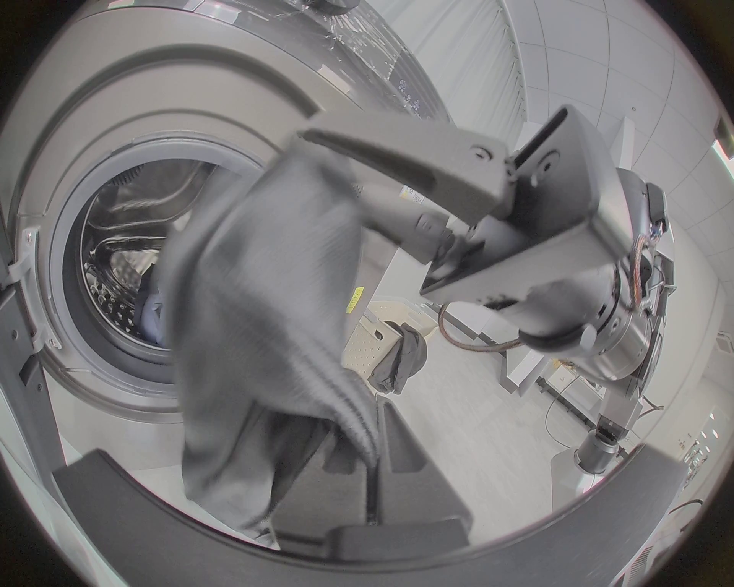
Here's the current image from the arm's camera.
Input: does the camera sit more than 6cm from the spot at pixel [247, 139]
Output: yes
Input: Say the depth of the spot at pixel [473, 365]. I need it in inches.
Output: 60.1in
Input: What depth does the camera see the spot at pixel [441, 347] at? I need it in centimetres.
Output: 156.4cm
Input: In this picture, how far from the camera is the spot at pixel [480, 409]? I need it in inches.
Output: 39.5in
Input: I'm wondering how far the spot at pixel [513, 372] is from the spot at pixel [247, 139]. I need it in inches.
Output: 77.2in
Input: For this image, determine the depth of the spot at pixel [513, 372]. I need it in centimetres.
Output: 134.1cm
